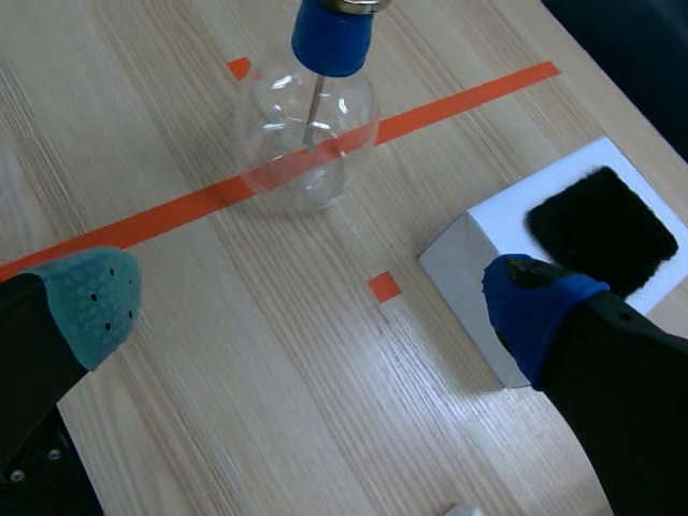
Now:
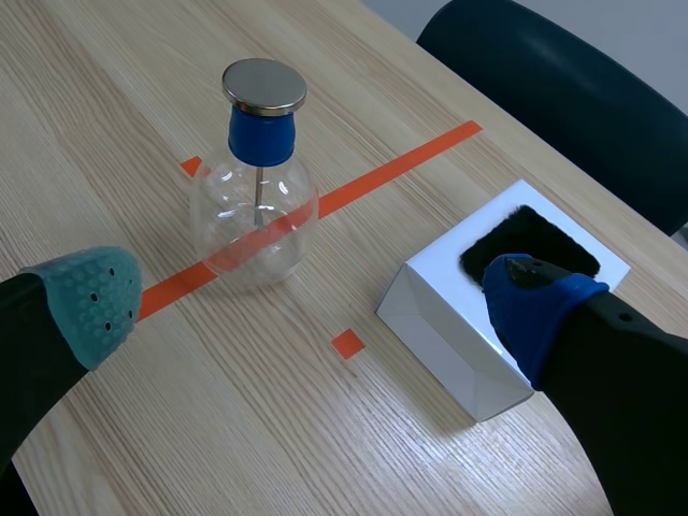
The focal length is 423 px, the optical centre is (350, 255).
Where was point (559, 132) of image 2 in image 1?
[644, 89]
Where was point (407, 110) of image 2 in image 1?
[481, 38]
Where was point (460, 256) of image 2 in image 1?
[527, 213]
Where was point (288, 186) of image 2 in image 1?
[348, 104]
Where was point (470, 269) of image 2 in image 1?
[536, 229]
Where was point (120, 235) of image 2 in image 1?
[156, 135]
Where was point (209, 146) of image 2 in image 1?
[259, 47]
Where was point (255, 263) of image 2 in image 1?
[299, 186]
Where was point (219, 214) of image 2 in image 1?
[265, 126]
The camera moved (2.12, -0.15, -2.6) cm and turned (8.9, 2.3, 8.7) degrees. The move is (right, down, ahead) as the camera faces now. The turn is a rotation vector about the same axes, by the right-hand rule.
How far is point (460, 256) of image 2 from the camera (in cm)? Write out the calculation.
In image 1: (527, 213)
Lens distortion: small
Without the rotation = (527, 213) rotated by (-8.9, -2.3, -8.7) degrees = (503, 254)
Parallax in x = 503 − 460 = 43 px
Pixels from centre = 503 − 350 = 153 px
Depth = (focal length × move right − pixels from centre × move ahead) ÷ parallax = (423 × 2.12 − 153 × (-2.6)) ÷ 43 = (896.76 − (-397.8)) ÷ 43 = 1294.56 ÷ 43 = 30.1 cm
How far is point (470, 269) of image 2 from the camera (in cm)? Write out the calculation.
In image 1: (536, 229)
Lens distortion: small
Without the rotation = (536, 229) rotated by (-8.9, -2.3, -8.7) degrees = (515, 268)
Parallax in x = 515 − 470 = 45 px
Pixels from centre = 515 − 350 = 165 px
Depth = (focal length × move right − pixels from centre × move ahead) ÷ parallax = (423 × 2.12 − 165 × (-2.6)) ÷ 45 = (896.76 − (-429)) ÷ 45 = 1325.76 ÷ 45 = 29.5 cm
